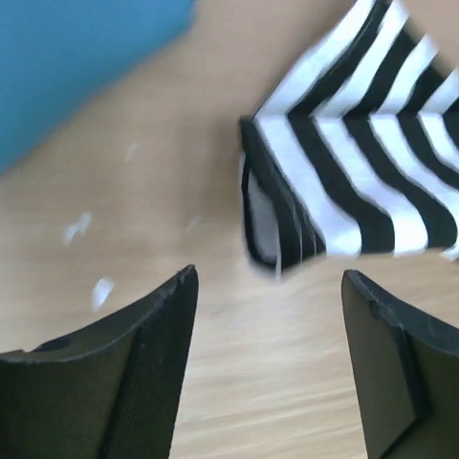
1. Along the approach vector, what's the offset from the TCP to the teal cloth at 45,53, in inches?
Around 4.1in forward.
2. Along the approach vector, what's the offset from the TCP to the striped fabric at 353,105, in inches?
Around 6.7in forward.
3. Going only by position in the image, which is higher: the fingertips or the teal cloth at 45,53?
In the image, the teal cloth at 45,53 appears higher than the fingertips.
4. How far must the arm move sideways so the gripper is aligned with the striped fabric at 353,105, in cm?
For the striped fabric at 353,105: 5.9cm to the right.
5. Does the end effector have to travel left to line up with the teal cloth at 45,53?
Yes
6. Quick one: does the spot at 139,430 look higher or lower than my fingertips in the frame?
In the frame, the spot at 139,430 appears lower than the fingertips.
